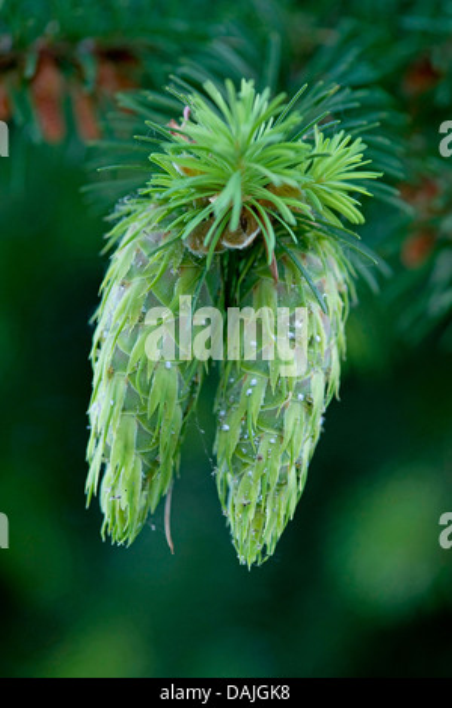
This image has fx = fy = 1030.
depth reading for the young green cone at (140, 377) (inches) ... 7
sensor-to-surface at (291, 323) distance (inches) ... 7
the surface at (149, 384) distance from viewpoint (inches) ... 7
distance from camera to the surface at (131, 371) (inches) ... 7
